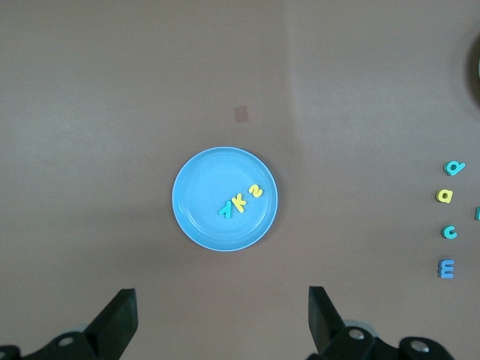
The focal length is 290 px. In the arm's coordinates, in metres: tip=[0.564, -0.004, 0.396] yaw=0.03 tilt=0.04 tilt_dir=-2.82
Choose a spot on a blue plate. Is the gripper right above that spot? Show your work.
Blue plate: at (219, 174)
Where the gripper would land: (245, 195)
Gap right in the image ≈ -0.049 m
Gap up in the image ≈ 0.040 m
Image right, in the arm's axes = (cos(yaw), sin(yaw)) = (cos(0.03), sin(0.03)) = (1.000, 0.030)
Image up, in the arm's axes = (-sin(yaw), cos(yaw)) = (-0.030, 1.000)
Move = gap right × image right + gap up × image up = -0.049 × (1.000, 0.030) + 0.040 × (-0.030, 1.000) = (-0.050, 0.039) m
Target = tip + move = (0.564, -0.004) + (-0.050, 0.039) = (0.514, 0.035) m
Distance to move = √((-0.050)² + 0.039²) = 0.063 m
Lined up (within 0.02 m)? 0.063 ≥ 0.02, so no
